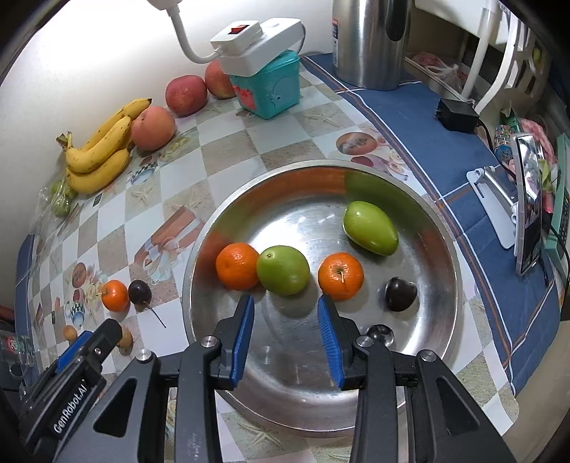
Q1. Give an estimate of the distance between pixel [195, 118] and pixel [214, 85]. Give it in metres. Round it. Reply in plain English.
A1. 0.06 m

Q2. Give an estimate of the distance between pixel [338, 60] and pixel [452, 205]. Give it in metres. Round it. Reply in plain English.
A2. 0.29 m

Q3. Give an estimate of the distance between pixel [223, 147] and pixel [395, 269]. Give it in metres. Round it. Reply in plain English.
A3. 0.24 m

